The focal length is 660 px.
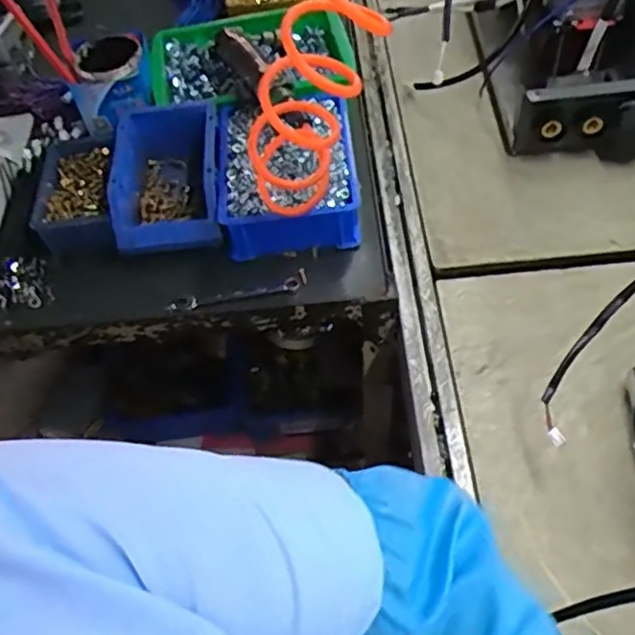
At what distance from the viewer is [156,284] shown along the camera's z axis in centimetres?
70.2

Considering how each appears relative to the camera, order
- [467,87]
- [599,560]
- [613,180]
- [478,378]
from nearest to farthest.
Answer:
[599,560], [478,378], [613,180], [467,87]

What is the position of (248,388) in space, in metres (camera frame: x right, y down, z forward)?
(-0.118, 0.123, 1.129)

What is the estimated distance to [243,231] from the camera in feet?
2.262

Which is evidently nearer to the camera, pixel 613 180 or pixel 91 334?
pixel 91 334

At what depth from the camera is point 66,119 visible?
86.9cm

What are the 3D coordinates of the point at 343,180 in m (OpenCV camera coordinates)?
(0.028, -0.144, 0.691)

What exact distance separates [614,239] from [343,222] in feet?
0.975

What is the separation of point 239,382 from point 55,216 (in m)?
0.465

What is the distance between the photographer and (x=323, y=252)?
0.725 m

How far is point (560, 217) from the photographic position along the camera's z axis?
0.742 m

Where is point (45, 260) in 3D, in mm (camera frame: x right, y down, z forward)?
(-301, -63, 729)

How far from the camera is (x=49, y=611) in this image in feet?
0.635

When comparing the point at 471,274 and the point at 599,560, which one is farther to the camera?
the point at 471,274

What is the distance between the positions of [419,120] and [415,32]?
155 mm

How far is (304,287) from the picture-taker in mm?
695

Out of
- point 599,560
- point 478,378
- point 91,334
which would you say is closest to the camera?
point 599,560

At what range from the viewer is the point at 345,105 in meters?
0.772

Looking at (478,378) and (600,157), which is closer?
(478,378)

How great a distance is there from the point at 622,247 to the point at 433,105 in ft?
1.032

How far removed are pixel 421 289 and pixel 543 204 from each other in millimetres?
194

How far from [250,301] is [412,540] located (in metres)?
0.397

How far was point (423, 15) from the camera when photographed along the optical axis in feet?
3.032
